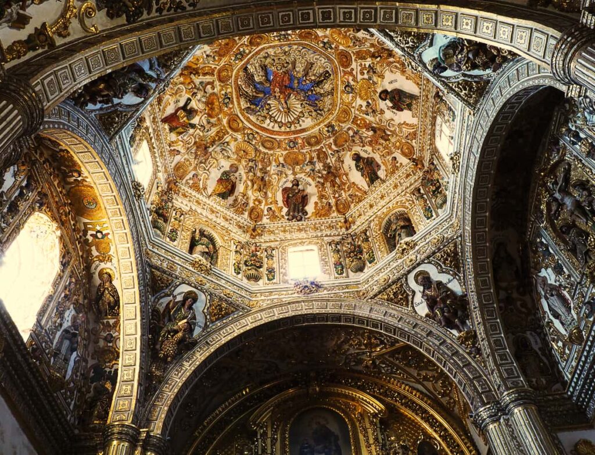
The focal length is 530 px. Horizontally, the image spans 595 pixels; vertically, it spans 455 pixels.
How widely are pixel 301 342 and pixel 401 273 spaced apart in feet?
10.5

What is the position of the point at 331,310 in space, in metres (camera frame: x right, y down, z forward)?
(0.86, 2.10, 13.54)

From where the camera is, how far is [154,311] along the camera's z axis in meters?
12.9

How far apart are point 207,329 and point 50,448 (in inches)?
168

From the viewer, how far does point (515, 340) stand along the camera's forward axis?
12.2m

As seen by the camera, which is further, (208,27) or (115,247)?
(115,247)

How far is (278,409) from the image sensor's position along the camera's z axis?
1430cm

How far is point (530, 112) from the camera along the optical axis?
35.4 ft

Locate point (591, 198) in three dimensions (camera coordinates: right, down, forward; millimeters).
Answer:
(5588, -553, 10141)

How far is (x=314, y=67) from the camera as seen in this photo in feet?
53.0

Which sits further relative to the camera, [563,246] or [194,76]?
[194,76]

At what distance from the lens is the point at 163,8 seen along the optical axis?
8.71m

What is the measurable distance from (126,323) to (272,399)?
4600 mm

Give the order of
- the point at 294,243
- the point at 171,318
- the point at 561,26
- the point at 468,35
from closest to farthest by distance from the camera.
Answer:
1. the point at 561,26
2. the point at 468,35
3. the point at 171,318
4. the point at 294,243

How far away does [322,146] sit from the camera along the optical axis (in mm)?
17125

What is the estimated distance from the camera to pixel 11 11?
675cm

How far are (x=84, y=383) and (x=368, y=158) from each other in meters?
10.0

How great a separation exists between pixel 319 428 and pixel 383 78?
9.80 metres

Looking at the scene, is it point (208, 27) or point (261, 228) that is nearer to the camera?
point (208, 27)

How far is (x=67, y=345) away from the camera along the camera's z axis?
11.4 meters

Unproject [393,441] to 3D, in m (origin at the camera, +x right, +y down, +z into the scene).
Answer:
(2.40, 5.34, 13.30)

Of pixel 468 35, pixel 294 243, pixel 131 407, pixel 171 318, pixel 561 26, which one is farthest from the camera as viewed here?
pixel 294 243

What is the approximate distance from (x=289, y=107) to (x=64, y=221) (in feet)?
26.2
